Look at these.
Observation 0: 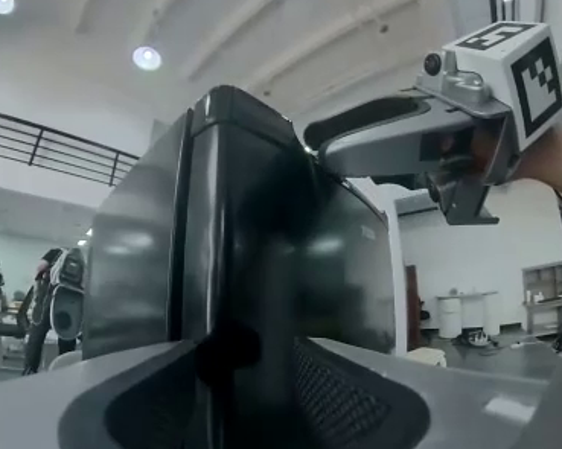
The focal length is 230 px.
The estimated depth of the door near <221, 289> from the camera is 0.10 metres.
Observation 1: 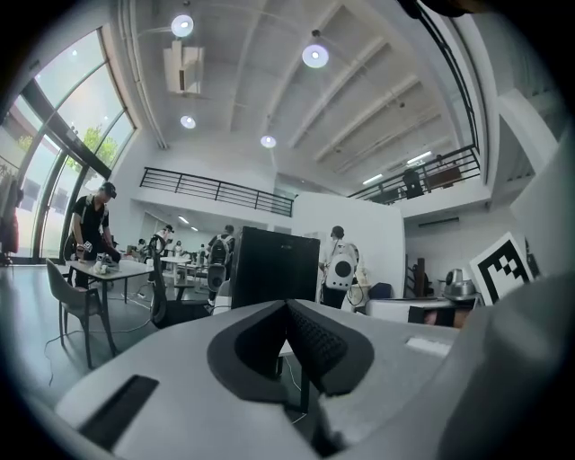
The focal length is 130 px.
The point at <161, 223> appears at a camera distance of 4.90 metres.
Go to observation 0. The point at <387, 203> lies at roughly 2.36 metres from the camera.
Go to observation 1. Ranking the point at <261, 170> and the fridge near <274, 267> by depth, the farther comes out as the point at <261, 170>.
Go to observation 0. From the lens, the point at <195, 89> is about 5.51 metres away.
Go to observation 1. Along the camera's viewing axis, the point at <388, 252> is 1.99 metres out.
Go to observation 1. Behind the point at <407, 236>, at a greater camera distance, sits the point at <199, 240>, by 2.40 metres.
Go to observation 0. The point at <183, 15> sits 3.57 metres from the camera.
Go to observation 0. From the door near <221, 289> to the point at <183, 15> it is 5.94 metres.
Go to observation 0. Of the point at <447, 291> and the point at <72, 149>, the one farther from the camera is the point at <447, 291>.
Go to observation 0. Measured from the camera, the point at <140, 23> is 3.34 metres away.
